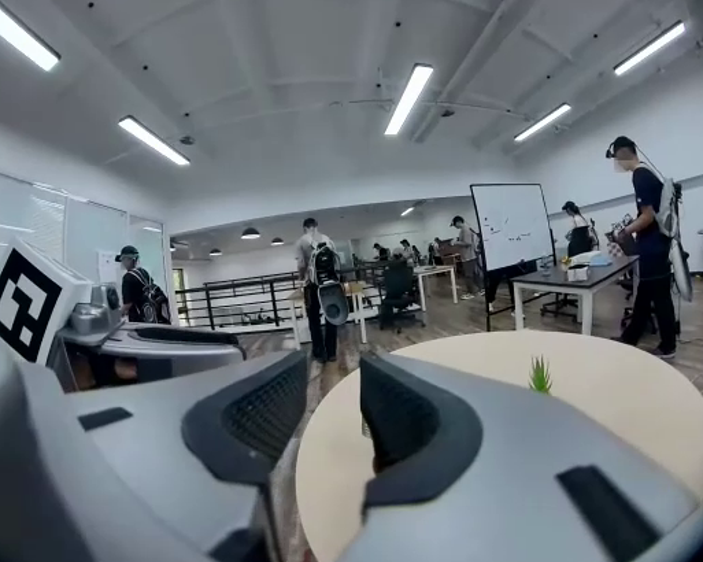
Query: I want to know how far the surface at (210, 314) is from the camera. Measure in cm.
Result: 339 centimeters
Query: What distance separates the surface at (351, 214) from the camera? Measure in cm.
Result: 423 centimeters
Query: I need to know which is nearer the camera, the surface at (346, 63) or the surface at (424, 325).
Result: The surface at (346, 63)
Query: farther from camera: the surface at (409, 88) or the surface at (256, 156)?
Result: The surface at (256, 156)
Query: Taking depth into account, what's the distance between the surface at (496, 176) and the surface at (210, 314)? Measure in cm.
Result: 652 centimeters
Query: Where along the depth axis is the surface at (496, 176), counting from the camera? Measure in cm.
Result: 369 centimeters
